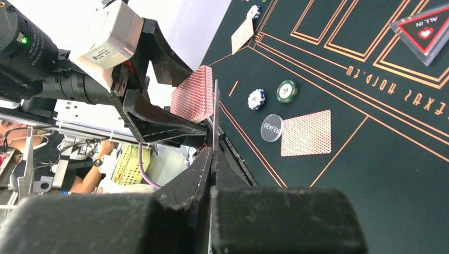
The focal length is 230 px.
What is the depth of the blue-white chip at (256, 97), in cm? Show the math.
Physical size ~ 4.1 cm
Edges: (256, 89), (256, 109)
Size in pixels = 109 - 89 = 20 px
Depth = focal length * physical size / size in pixels = 230 * 4.1 / 20 = 47.1 cm
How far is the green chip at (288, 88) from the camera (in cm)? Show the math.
Physical size ~ 4.1 cm
Edges: (280, 101), (293, 81)
Size in pixels = sqrt((293 - 280)**2 + (101 - 81)**2) = 24 px
Depth = focal length * physical size / size in pixels = 230 * 4.1 / 24 = 39.3 cm
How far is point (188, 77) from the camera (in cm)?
29.9
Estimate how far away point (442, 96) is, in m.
0.225
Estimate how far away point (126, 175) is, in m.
0.896
